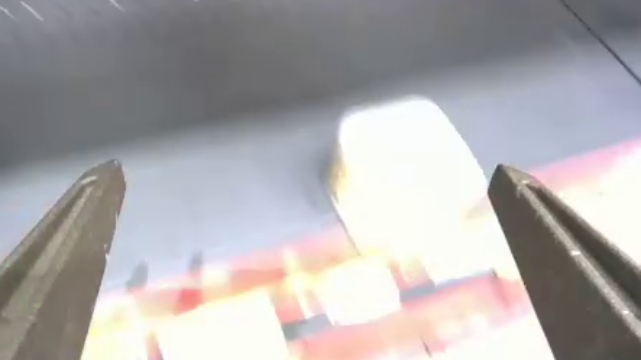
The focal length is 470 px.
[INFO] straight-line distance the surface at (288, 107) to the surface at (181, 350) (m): 0.26
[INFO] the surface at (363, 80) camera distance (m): 0.51
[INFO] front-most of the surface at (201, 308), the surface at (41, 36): surface at (201, 308)
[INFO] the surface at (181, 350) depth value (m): 0.33
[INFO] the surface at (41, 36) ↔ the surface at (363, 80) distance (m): 0.32
